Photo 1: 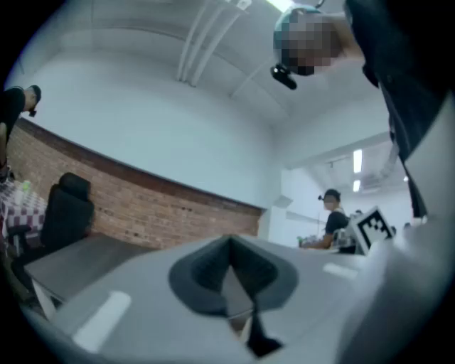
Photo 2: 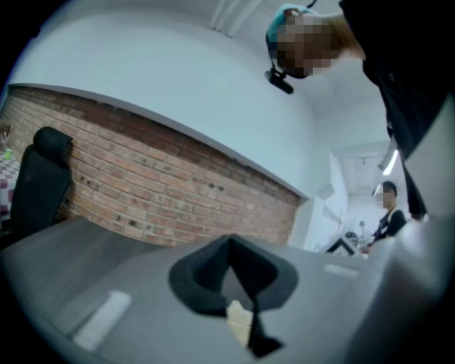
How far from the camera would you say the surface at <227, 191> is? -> Estimated at 0.70 meters.
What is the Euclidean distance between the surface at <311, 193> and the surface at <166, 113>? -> Around 1.47 meters, point to point.
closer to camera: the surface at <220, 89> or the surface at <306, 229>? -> The surface at <220, 89> is the nearer one.
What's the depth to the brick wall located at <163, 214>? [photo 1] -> That's 0.87 meters.
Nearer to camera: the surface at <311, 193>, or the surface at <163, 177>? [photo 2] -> Should be the surface at <163, 177>.
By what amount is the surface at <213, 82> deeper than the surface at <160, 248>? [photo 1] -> The surface at <213, 82> sits 0.56 meters further back.
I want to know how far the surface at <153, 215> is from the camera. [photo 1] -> 0.82 meters, roughly.
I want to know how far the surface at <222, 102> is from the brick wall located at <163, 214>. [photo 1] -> 1.65 meters or so.
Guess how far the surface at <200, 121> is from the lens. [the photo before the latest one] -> Estimated at 1.12 meters.
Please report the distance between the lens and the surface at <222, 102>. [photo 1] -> The camera is 1.38 meters from the surface at <222, 102>.
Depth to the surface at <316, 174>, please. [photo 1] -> About 3.19 meters from the camera.
